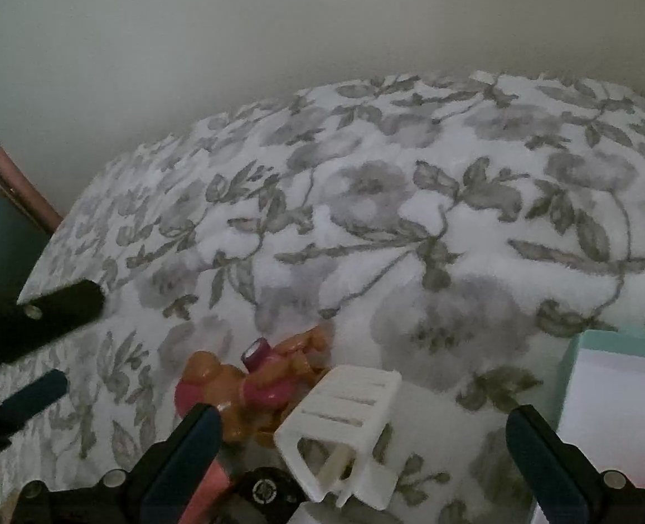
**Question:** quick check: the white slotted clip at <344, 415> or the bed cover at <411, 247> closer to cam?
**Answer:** white slotted clip

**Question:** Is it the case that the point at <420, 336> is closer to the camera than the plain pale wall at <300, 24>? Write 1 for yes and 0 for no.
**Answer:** 1

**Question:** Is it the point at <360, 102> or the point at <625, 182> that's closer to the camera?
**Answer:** point at <625, 182>

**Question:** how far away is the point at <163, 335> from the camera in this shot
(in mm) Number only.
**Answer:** 229

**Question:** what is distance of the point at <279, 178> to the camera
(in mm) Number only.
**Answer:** 284

